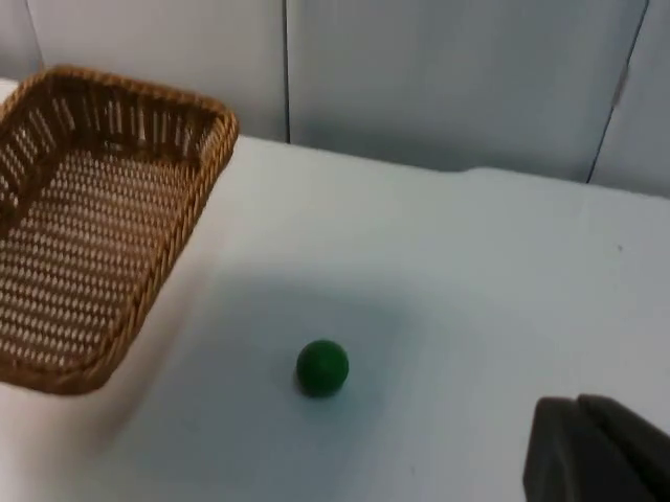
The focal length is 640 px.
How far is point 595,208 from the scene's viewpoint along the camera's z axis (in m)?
0.77

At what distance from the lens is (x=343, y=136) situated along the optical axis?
34.99 inches

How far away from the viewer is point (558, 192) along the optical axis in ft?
2.60

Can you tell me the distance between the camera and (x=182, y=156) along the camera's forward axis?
618 millimetres

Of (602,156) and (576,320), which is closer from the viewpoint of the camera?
(576,320)

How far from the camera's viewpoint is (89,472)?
1.561 feet

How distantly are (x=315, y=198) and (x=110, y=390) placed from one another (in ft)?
1.10

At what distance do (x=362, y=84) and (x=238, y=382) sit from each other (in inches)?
18.02

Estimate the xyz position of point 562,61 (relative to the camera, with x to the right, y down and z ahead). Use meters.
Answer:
(0.262, -0.240, 0.739)

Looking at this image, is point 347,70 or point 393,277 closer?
point 393,277

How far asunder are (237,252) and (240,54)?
1.070ft

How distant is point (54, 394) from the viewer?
1.406 feet

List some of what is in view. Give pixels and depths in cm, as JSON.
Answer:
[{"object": "ball", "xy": [322, 366], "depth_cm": 52.1}, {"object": "basket", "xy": [116, 209], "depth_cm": 59.5}]

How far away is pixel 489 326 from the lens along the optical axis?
608 mm

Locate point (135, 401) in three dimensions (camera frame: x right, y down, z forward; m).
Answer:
(-0.162, 0.108, 0.526)

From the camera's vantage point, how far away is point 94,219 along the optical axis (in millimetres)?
583

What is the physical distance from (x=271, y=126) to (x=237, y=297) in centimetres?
37.2

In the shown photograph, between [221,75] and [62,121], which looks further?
[221,75]
